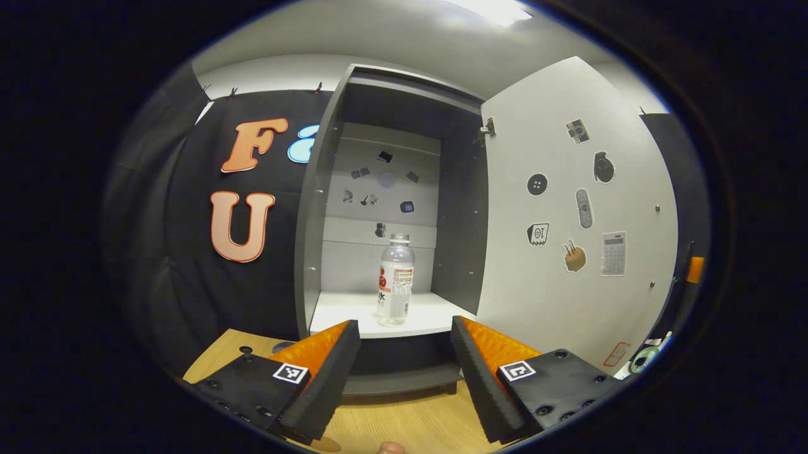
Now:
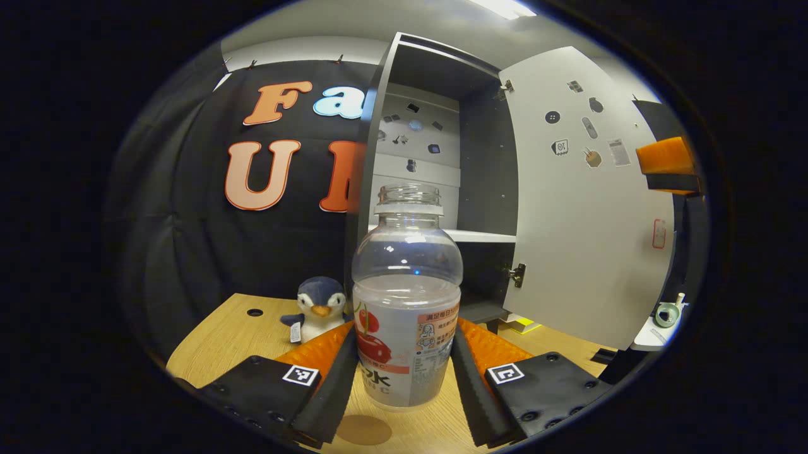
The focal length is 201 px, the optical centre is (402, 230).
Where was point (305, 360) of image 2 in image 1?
on the gripper
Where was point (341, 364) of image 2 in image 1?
on the gripper
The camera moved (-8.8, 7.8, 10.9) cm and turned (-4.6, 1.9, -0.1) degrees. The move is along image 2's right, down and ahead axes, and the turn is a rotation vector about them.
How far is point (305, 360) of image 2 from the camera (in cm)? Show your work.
In image 1: it moves with the camera, so can't triangulate
Estimated depth: about 7.8 cm
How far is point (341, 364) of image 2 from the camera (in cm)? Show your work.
In image 1: it moves with the camera, so can't triangulate
Estimated depth: about 8.1 cm
